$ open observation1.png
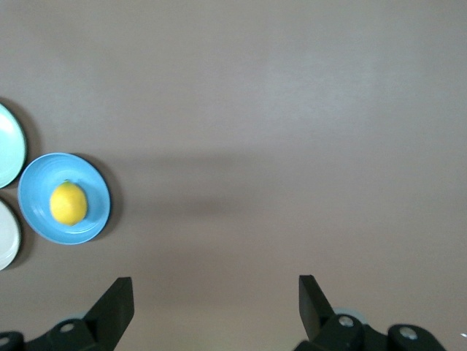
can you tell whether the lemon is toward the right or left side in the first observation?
Left

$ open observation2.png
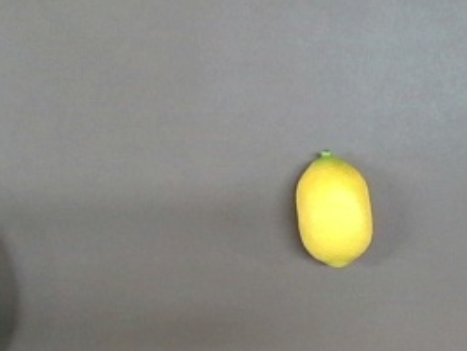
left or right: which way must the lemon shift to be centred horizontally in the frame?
Left

